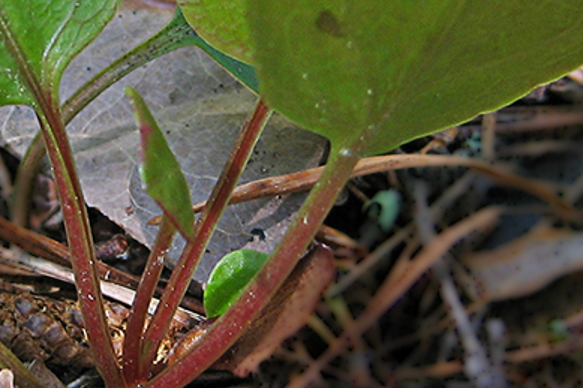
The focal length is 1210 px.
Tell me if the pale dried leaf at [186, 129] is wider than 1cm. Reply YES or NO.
YES

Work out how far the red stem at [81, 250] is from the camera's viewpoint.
Roughly 9.7cm

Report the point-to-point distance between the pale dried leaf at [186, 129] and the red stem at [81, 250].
Roughly 2.4cm

